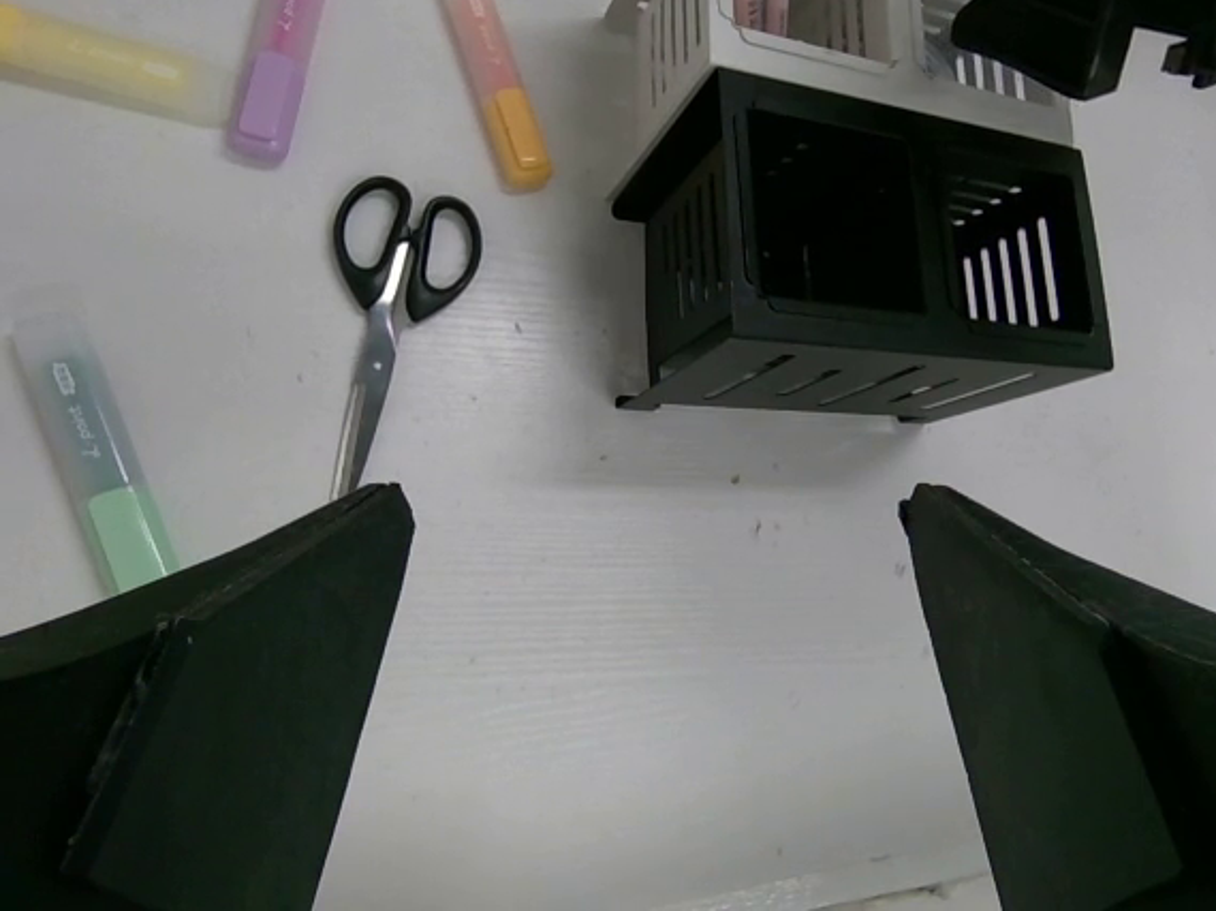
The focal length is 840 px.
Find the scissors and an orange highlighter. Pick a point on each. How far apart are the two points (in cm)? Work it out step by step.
Scissors: pixel (385, 302), depth ≈ 36.9 cm
Orange highlighter: pixel (496, 78), depth ≈ 40.0 cm
Gap across the image ≈ 11.9 cm
Depth gap = 40.0 - 36.9 = 3.1 cm
Total distance = sqrt(gap across the image^2 + depth gap^2) = sqrt(11.9^2 + 3.1^2) = 12.3 cm
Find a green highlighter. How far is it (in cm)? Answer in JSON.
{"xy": [97, 452], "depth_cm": 30.7}
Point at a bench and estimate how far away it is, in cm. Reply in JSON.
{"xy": [642, 546], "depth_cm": 39.8}
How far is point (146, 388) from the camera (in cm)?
32.9
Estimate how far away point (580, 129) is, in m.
0.43
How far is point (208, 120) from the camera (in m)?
0.35
